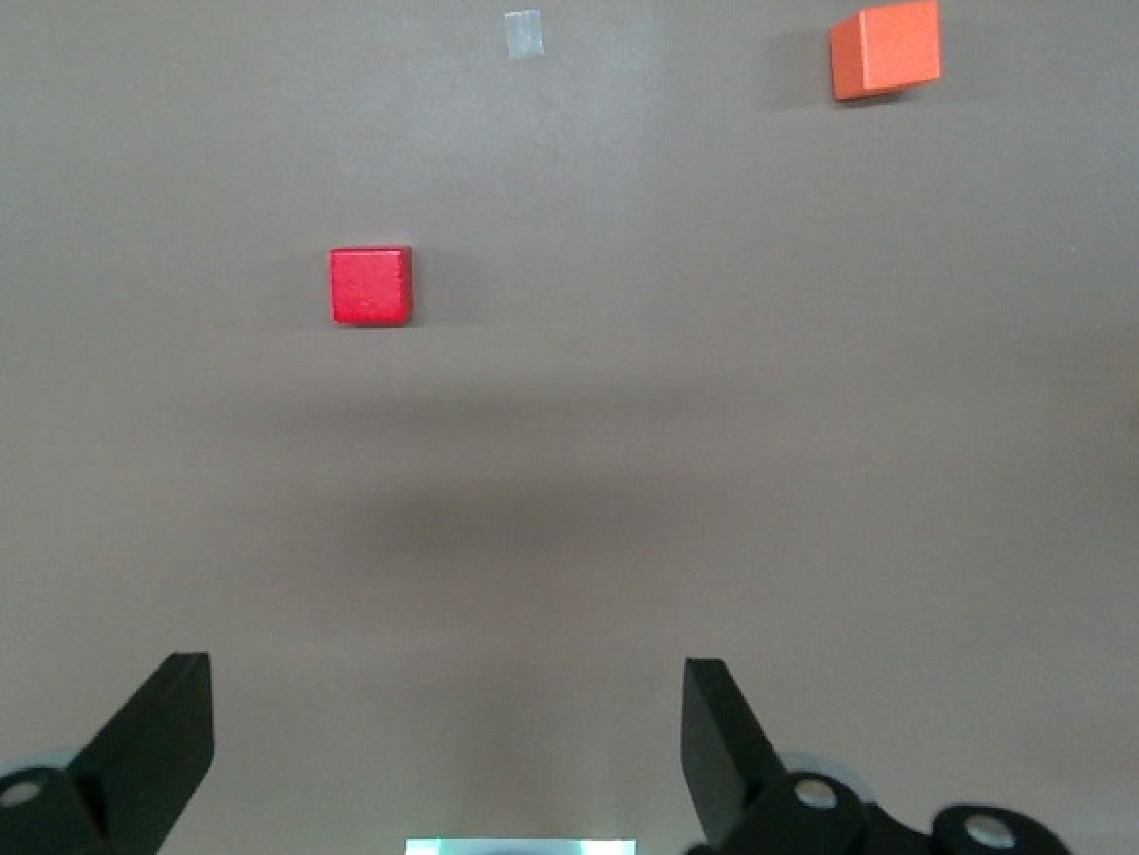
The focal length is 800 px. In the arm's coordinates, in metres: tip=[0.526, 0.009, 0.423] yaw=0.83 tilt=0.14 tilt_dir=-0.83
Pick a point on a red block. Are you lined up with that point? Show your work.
Red block: pixel (369, 283)
Going straight down, the gripper lands at: (493, 328)
Gap right in the image ≈ -0.081 m
Gap up in the image ≈ 0.040 m
Image right, in the arm's axes = (cos(yaw), sin(yaw)) = (cos(0.83), sin(0.83)) = (0.675, 0.738)
Image up, in the arm's axes = (-sin(yaw), cos(yaw)) = (-0.738, 0.675)
Move = gap right × image right + gap up × image up = -0.081 × (0.675, 0.738) + 0.040 × (-0.738, 0.675) = (-0.084, -0.033) m
New position = tip + move = (0.526, 0.009) + (-0.084, -0.033) = (0.442, -0.024) m
Distance to move = √((-0.084)² + (-0.033)²) = 0.090 m
Lined up (within 0.02 m)? 0.090 ≥ 0.02, so no
